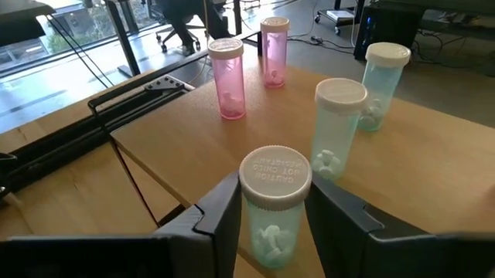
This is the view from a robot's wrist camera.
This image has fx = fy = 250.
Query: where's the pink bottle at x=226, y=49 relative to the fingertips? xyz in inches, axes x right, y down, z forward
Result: (-1.2, -3.3, 2.8)
